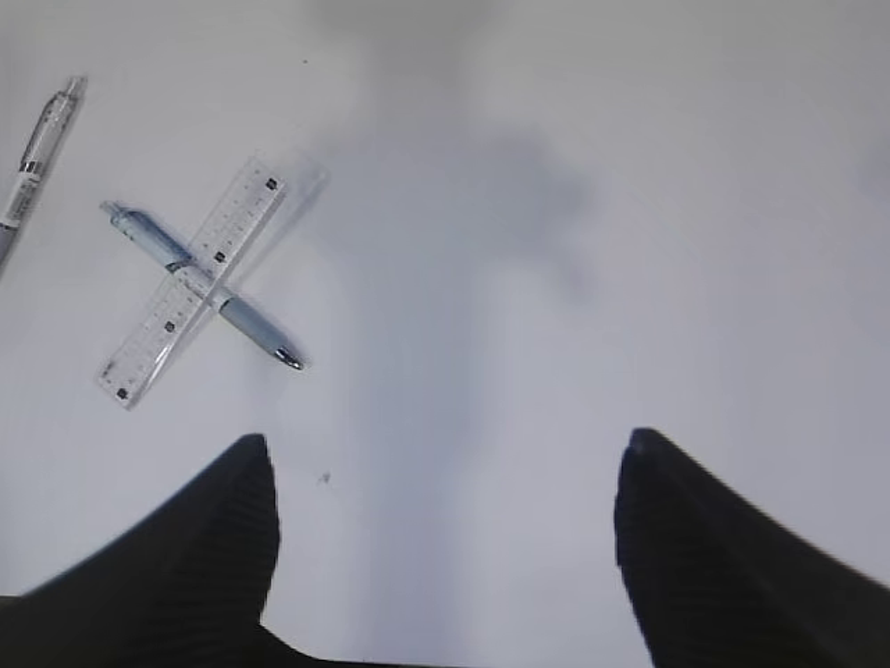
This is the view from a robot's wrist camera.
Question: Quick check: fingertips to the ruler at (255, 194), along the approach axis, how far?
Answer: About 26.2 cm.

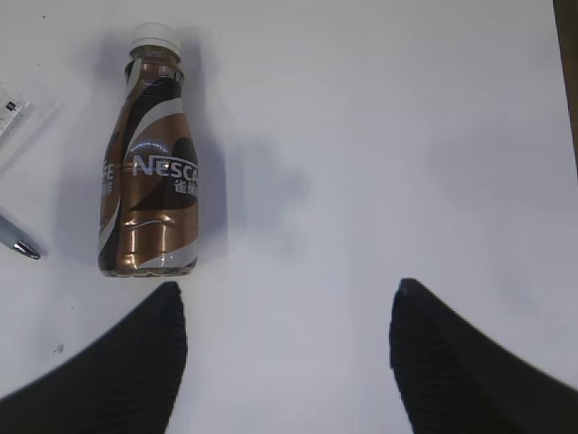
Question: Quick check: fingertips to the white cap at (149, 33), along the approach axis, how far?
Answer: About 21.2 cm.

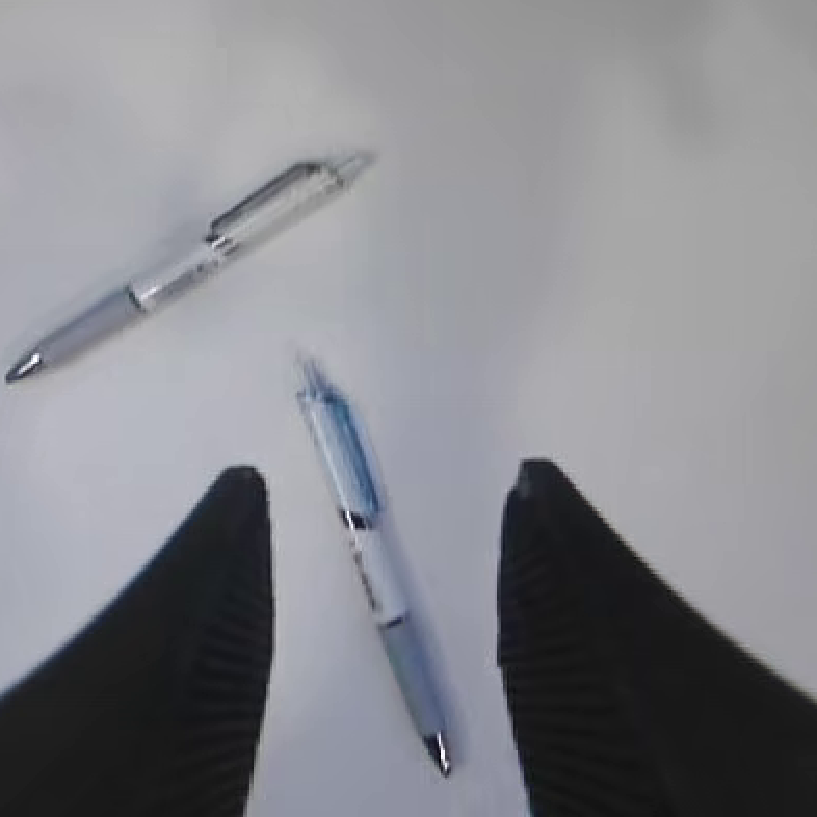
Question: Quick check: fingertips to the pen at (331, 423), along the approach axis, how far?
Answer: About 20.0 cm.

